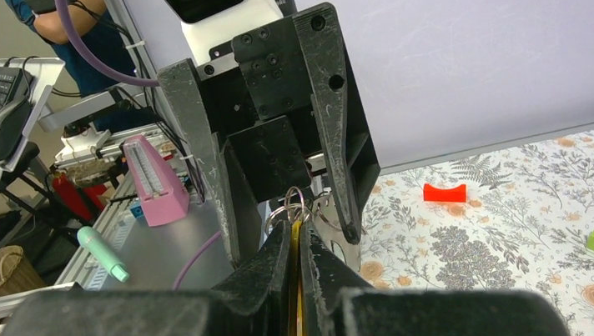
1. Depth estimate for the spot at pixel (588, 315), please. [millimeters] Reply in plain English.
Seen from the camera, the spot at pixel (588, 315) lies at a depth of 442 mm.
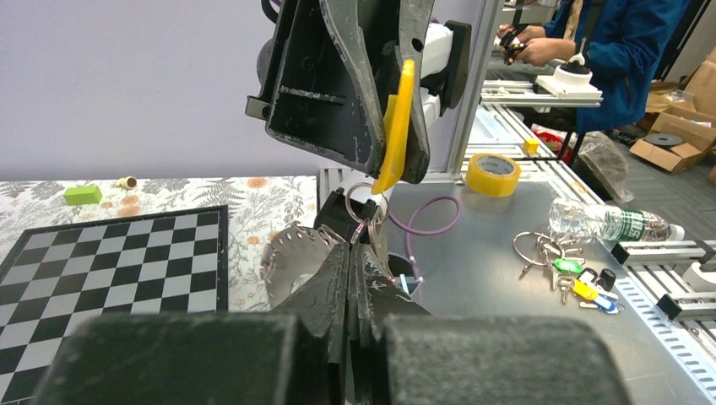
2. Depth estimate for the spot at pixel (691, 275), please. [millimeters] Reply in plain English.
Seen from the camera, the spot at pixel (691, 275) lies at a depth of 588 mm.
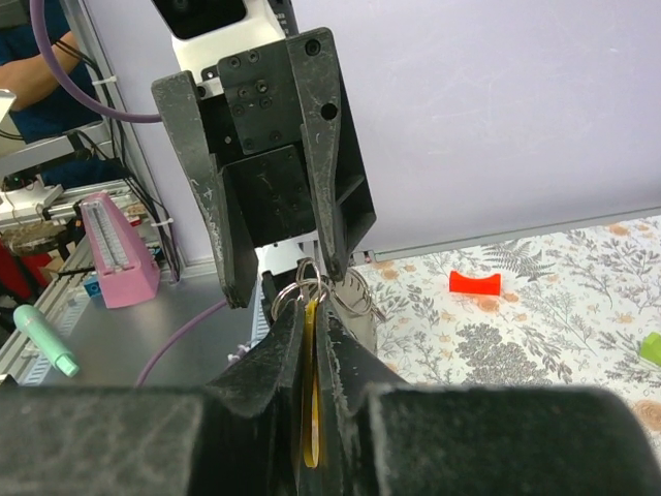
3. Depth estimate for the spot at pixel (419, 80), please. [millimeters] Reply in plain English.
Seen from the camera, the spot at pixel (419, 80) lies at a depth of 756 mm.
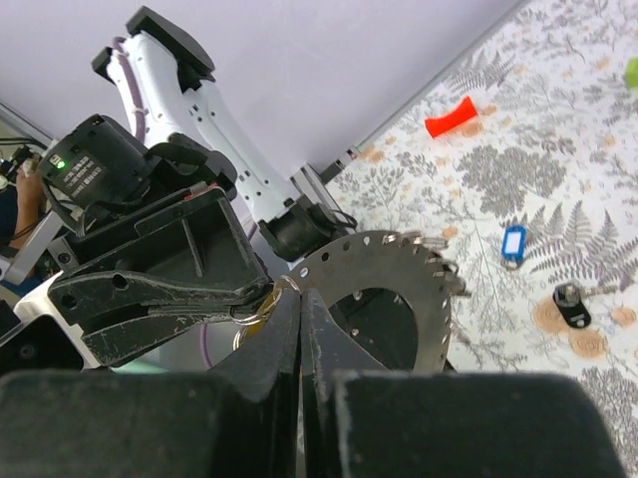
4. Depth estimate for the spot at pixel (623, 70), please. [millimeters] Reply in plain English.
Seen from the camera, the spot at pixel (623, 70) lies at a depth of 551 mm.
